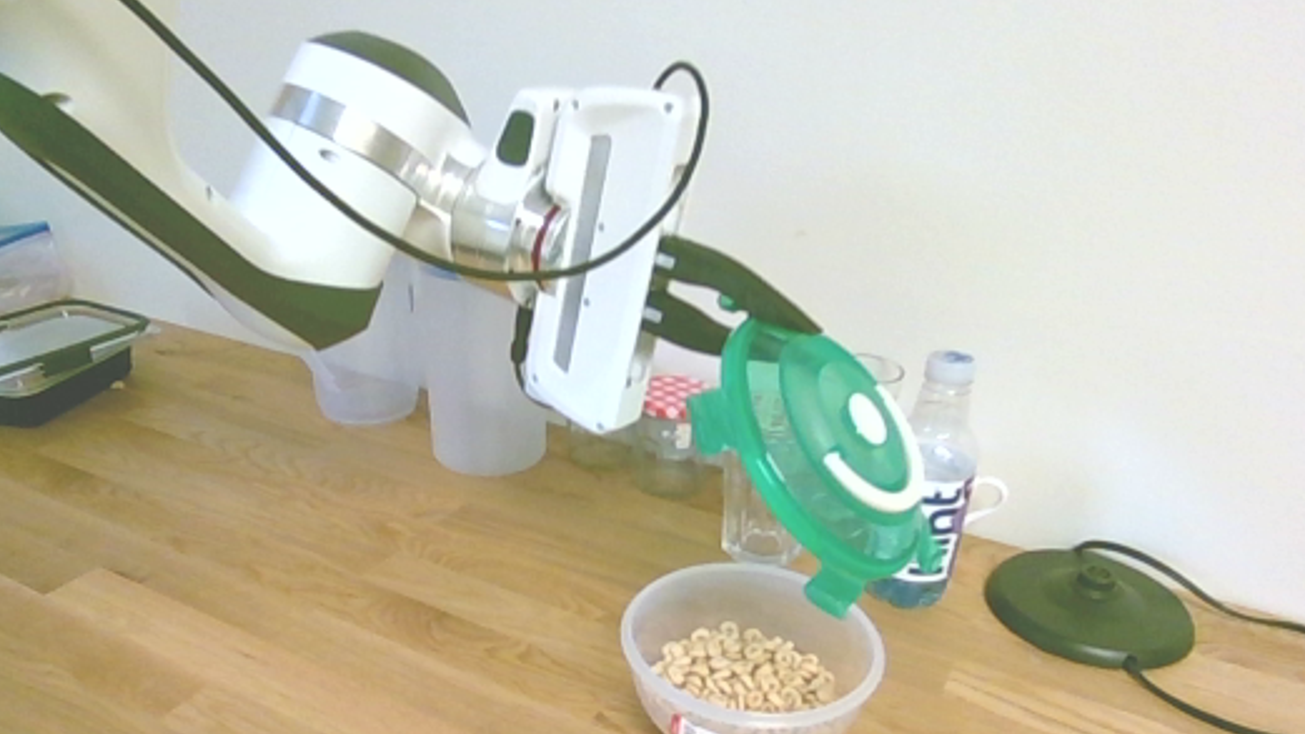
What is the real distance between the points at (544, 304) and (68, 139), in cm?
27.7
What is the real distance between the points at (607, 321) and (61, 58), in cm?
30.1
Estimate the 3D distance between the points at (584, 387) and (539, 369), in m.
0.04
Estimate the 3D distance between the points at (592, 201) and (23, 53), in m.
0.29
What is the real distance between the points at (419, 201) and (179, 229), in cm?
16.5
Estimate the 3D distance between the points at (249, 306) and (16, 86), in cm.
16.3
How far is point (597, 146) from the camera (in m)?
0.54
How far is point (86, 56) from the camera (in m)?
0.36
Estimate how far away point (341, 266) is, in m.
0.53
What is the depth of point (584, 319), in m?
0.57
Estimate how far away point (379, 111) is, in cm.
51.6
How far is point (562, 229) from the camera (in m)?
0.56
